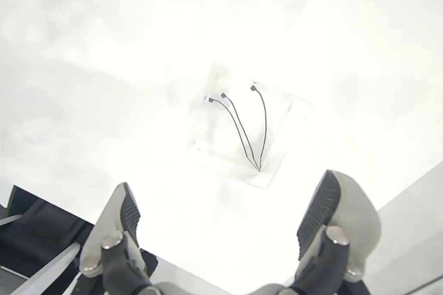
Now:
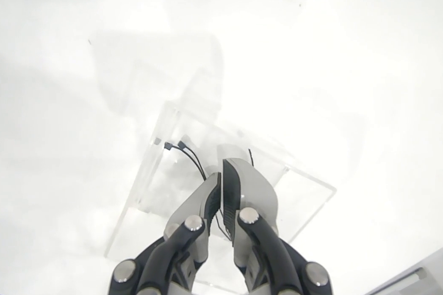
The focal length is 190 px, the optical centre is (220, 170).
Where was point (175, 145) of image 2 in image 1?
[215, 98]
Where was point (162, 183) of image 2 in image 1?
[205, 128]
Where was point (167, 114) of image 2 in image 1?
[208, 81]
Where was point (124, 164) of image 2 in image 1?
[183, 116]
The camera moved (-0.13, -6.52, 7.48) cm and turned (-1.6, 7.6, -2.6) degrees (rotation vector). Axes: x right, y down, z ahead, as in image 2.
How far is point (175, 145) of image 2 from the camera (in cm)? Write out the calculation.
Same point in image 1: (215, 98)
Lens distortion: small
Without the rotation = (215, 98) rotated by (1.6, -7.6, 2.6) degrees = (193, 90)
Disparity in y = 90 - 145 = -55 px
Pixels from centre = 90 - 170 = -80 px
Depth = (focal length × move down - pixels from centre × move ahead) / disparity = (190 × (-6.52) - (-80) × 7.48) / (-55) = (-1238.8 - (-598.4)) / (-55) = -640.4 / (-55) = 11.6 cm
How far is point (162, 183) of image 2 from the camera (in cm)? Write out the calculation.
Same point in image 1: (205, 128)
Lens distortion: small
Without the rotation = (205, 128) rotated by (1.6, -7.6, 2.6) degrees = (181, 120)
Disparity in y = 120 - 183 = -63 px
Pixels from centre = 120 - 170 = -50 px
Depth = (focal length × move down - pixels from centre × move ahead) / disparity = (190 × (-6.52) - (-50) × 7.48) / (-63) = (-1238.8 - (-374)) / (-63) = -864.8 / (-63) = 13.7 cm
